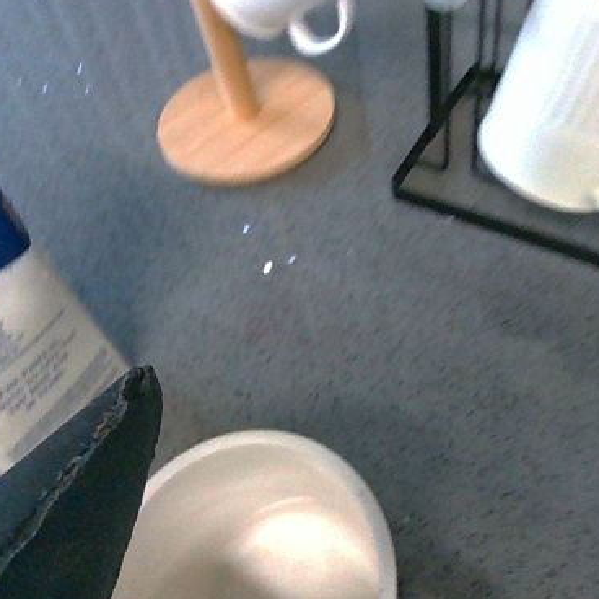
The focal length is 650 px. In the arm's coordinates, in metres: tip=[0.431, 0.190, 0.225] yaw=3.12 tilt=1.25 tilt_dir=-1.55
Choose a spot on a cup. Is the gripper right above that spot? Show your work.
Cup: pixel (257, 528)
Where the gripper would land: below the image
Gap right in the image: about -0.074 m
Gap up in the image: about 0.038 m
Image right, in the arm's axes = (cos(yaw), sin(yaw)) = (cos(3.12), sin(3.12)) = (-1.000, 0.022)
Image up, in the arm's axes = (-sin(yaw), cos(yaw)) = (-0.022, -1.000)
Move = gap right * image right + gap up * image up = -0.074 * (-1.000, 0.022) + 0.038 * (-0.022, -1.000) = (0.073, -0.040) m
New position = tip + move = (0.431, 0.190) + (0.073, -0.040) = (0.504, 0.150) m
Length of the move = sqrt(0.073^2 + (-0.040)^2) = 0.083 m
Lined up (within 0.02 m)? 0.083 >= 0.02, so no
